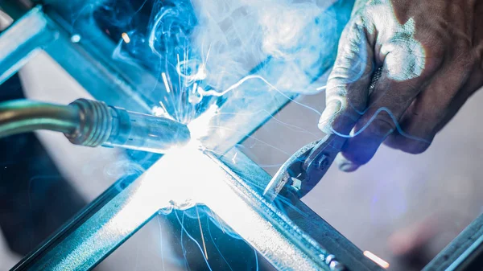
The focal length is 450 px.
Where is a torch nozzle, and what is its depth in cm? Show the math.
Location: (126, 128)
Edge pixels: (81, 121), (189, 139)
Apparent size = sqrt((189 - 81)^2 + (139 - 121)^2) = 109 px
Physical size: about 7.8 cm
Distance = focal length * physical size / apparent size = 450 * 7.8 / 109 = 32.2 cm
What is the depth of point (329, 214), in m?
0.431
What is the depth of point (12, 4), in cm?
47.8
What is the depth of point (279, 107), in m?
0.470
